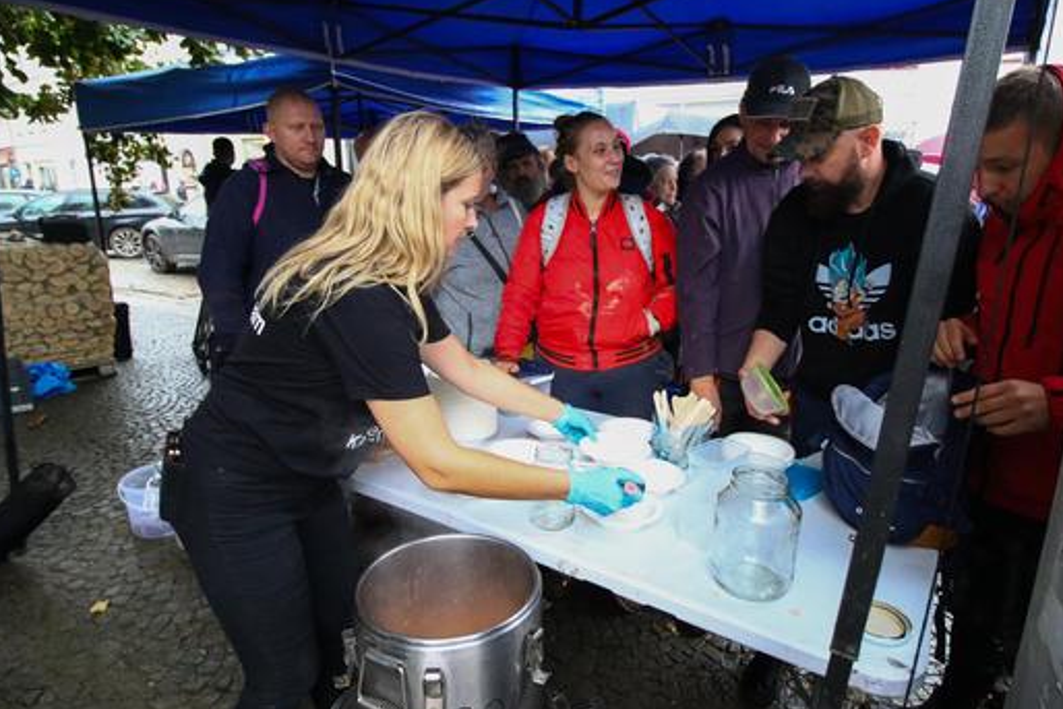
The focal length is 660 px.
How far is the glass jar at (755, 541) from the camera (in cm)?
147.2
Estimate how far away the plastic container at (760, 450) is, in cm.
196.4
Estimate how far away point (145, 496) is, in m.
3.318
